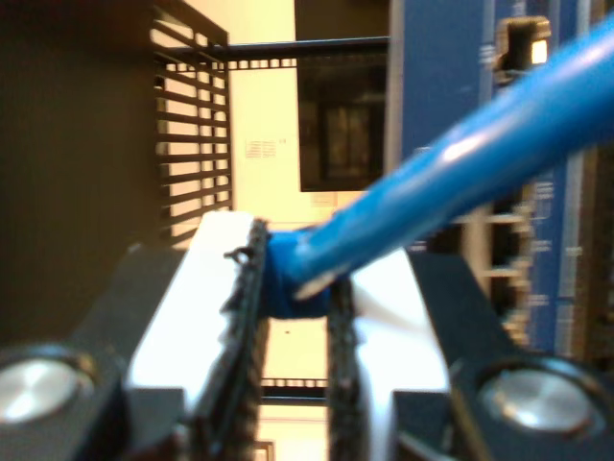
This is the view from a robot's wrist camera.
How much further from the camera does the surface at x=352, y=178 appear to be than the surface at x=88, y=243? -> about 2050 mm
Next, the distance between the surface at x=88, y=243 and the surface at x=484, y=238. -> about 206 mm
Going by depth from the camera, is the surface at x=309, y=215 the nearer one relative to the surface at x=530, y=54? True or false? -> false
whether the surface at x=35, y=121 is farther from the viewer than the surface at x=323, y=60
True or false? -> false
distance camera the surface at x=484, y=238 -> about 153 mm
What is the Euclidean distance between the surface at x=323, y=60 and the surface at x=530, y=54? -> about 684 mm
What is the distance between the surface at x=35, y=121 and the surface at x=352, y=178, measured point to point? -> about 2118 mm
